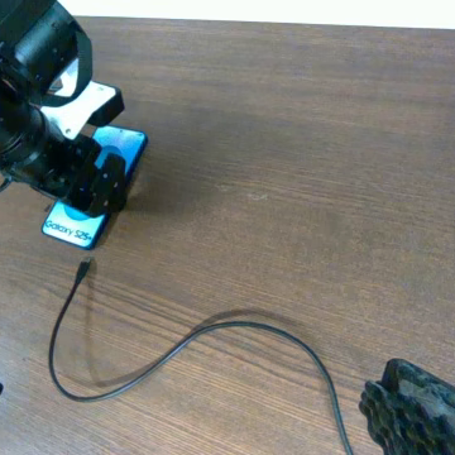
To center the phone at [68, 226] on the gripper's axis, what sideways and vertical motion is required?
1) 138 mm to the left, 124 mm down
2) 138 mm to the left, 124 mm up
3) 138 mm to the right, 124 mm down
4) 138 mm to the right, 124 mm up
1

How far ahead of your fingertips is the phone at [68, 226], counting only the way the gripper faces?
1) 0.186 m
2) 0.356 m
2

